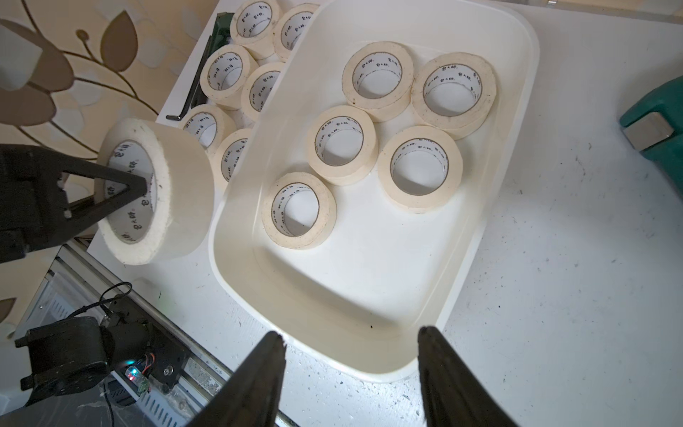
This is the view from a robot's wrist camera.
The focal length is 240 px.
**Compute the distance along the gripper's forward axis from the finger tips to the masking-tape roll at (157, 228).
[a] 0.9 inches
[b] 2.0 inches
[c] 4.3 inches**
c

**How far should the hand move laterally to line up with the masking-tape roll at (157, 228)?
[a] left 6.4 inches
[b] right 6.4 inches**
a

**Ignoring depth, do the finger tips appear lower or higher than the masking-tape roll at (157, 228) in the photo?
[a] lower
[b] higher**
a

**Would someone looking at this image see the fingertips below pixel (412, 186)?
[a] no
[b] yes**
b

